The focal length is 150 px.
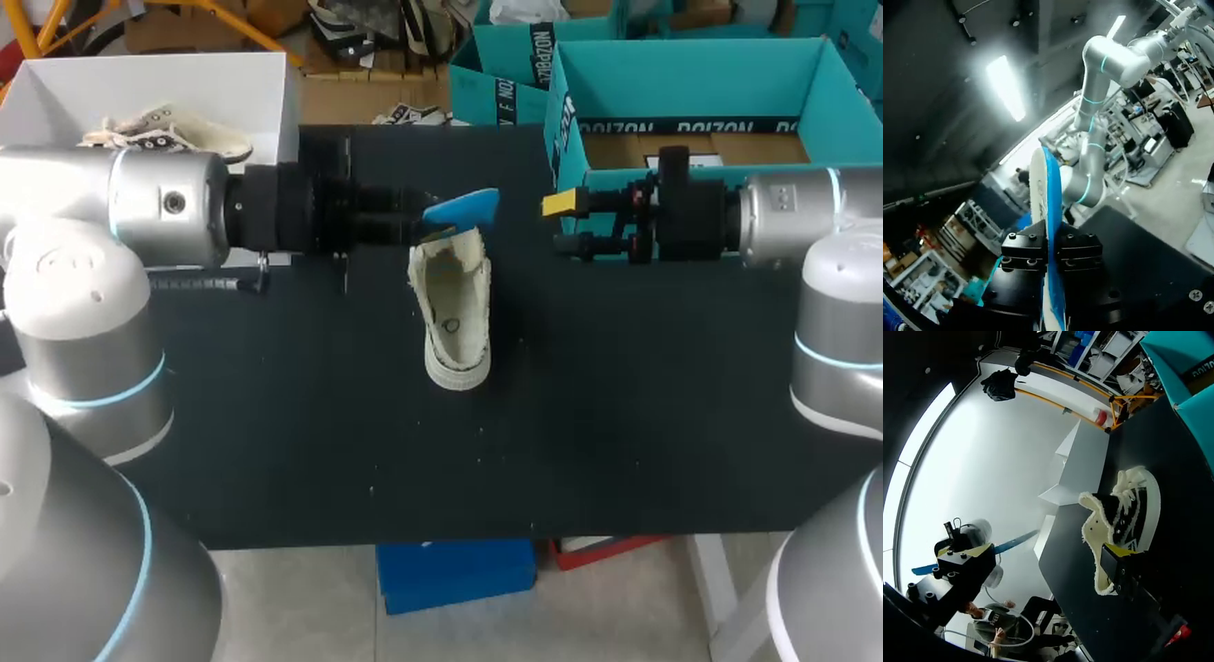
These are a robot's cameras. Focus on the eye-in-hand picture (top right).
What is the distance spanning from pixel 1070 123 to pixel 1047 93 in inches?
130.82

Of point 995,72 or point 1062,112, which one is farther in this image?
point 1062,112

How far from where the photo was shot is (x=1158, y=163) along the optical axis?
147.6 cm

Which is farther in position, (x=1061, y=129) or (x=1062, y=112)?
(x=1062, y=112)

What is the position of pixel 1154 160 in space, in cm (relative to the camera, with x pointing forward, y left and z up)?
(148.2, -132.5, 7.5)

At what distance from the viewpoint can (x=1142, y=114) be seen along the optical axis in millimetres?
1790

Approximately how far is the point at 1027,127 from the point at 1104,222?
429.3 cm

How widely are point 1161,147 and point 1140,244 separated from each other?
1730 millimetres

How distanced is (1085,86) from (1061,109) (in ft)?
13.637

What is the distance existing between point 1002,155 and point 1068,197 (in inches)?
176.25

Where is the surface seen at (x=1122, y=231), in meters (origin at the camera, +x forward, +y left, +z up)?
(0.439, -0.267, -0.237)

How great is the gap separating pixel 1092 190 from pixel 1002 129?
13.922 feet

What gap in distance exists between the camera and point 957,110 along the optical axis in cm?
223.3

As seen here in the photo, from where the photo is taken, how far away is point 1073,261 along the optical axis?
6.8 centimetres

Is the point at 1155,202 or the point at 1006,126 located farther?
the point at 1006,126

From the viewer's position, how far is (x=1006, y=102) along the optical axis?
81.13 inches

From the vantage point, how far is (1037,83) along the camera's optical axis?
125.74 inches

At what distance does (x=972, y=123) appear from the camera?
9.527 feet

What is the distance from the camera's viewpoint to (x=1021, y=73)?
8.385 feet

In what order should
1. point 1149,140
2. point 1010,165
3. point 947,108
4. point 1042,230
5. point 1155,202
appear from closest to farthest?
point 1042,230 → point 1155,202 → point 1149,140 → point 947,108 → point 1010,165

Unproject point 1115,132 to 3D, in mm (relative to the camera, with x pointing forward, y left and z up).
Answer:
(3504, -1769, 875)

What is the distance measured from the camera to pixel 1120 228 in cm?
46.6

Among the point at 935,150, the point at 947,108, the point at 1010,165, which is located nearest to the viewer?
the point at 947,108
